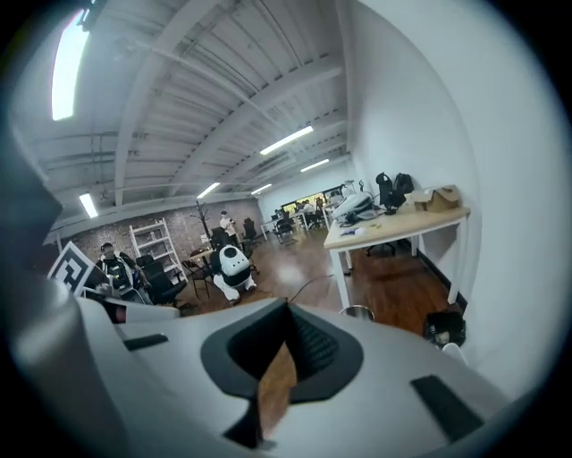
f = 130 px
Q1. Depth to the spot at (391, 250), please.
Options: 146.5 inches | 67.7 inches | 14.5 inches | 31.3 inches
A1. 67.7 inches

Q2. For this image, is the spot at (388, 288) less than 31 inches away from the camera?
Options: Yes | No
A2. No

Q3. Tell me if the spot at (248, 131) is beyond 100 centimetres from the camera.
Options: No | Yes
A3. Yes

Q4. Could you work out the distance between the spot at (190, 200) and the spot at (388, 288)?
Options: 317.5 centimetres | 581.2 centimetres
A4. 581.2 centimetres

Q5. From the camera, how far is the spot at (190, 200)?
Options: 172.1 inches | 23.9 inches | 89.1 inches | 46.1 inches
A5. 172.1 inches

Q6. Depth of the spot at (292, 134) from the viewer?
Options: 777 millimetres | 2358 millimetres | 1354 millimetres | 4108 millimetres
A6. 2358 millimetres

